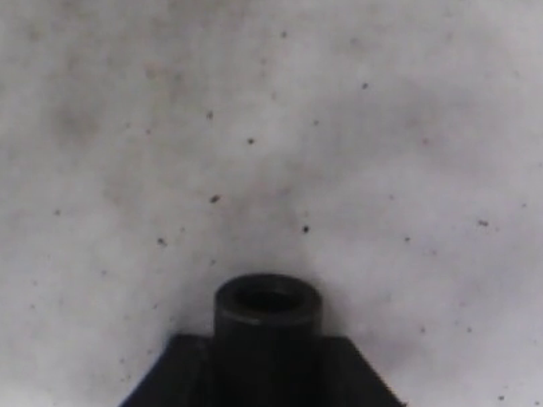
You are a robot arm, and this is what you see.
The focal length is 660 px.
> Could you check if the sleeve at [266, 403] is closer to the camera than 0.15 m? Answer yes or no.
Yes
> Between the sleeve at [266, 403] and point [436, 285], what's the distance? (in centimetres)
3.8
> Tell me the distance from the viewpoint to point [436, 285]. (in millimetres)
120
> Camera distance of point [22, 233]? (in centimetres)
10.4
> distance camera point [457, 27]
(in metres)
0.104
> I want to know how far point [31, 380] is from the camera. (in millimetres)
114
